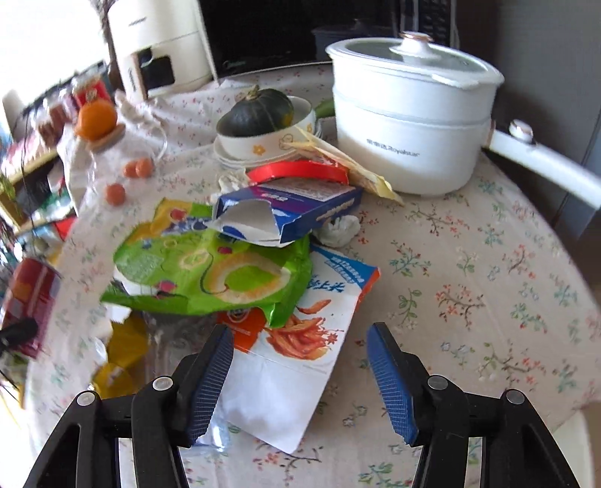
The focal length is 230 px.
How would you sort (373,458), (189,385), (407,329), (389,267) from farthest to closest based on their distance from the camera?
(389,267) > (407,329) > (373,458) > (189,385)

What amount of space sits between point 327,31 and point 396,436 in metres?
0.577

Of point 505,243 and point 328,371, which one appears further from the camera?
point 505,243

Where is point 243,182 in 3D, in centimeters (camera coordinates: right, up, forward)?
(-7.9, 9.8, 35.1)

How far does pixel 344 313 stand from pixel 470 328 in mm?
139

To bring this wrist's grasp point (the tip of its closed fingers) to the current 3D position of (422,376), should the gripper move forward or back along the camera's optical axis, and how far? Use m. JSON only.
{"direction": "back", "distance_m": 0.055}

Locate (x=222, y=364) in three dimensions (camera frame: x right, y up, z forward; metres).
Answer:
(-0.032, -0.046, 0.096)

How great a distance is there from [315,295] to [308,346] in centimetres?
4.3

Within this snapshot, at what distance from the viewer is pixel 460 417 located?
0.053 meters

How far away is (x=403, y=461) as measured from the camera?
0.480ft

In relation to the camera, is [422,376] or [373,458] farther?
[373,458]

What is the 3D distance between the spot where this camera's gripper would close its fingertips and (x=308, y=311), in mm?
78

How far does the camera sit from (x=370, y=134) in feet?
0.921

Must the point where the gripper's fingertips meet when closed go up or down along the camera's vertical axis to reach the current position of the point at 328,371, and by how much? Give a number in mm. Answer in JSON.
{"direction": "down", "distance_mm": 54}

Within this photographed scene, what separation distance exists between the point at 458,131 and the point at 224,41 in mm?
411

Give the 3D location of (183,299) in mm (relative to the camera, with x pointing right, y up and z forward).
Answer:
(-90, -37, 185)

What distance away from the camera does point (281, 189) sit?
0.871 ft

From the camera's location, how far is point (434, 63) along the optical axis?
0.710 ft

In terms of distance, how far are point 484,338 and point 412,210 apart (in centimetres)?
19.4

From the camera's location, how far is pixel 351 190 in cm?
27.4

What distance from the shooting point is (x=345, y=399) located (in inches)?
7.60

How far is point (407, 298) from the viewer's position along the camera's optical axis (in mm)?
247

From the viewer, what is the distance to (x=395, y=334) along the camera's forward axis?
0.224 meters

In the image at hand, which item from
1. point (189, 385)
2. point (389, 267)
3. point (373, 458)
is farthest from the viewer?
point (389, 267)

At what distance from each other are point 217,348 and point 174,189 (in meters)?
0.422

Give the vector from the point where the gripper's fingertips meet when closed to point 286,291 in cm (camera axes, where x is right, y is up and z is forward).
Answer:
(-1.2, 0.6, 6.7)

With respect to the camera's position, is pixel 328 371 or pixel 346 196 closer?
pixel 328 371
